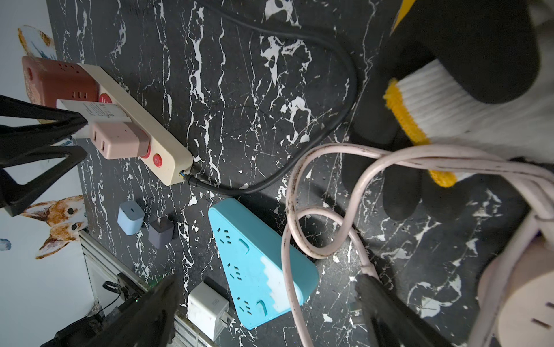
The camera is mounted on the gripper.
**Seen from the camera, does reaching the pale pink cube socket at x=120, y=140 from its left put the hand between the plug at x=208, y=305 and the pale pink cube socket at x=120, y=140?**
no

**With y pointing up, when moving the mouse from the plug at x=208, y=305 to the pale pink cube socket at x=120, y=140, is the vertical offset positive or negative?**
positive

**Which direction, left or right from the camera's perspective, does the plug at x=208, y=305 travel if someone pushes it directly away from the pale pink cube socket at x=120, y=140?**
right

